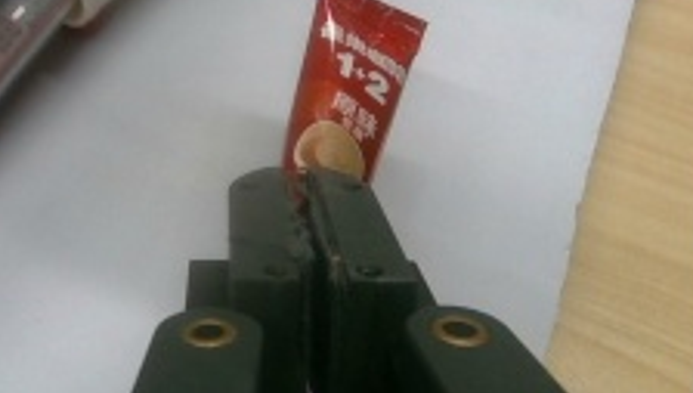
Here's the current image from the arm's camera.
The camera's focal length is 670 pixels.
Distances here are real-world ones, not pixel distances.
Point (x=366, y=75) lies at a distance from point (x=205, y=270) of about 0.060 m.
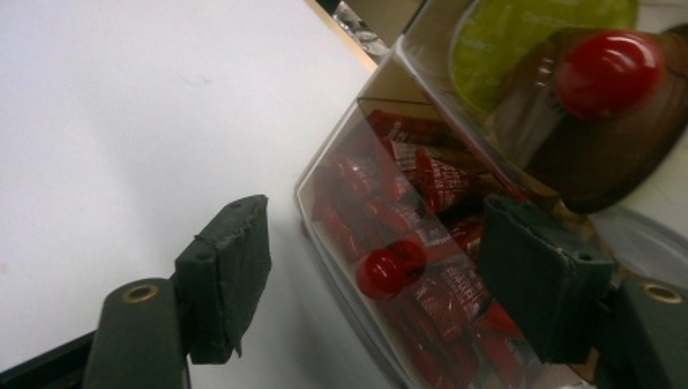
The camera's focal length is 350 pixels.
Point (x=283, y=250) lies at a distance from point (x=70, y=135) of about 0.108 m.
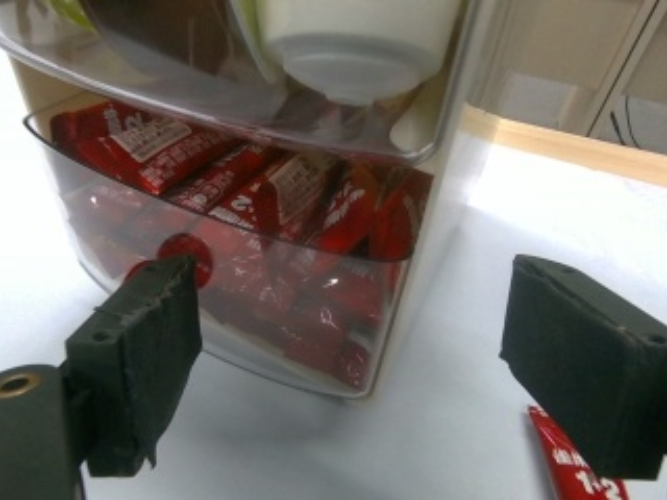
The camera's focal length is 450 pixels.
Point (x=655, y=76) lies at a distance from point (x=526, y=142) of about 1.185 m.
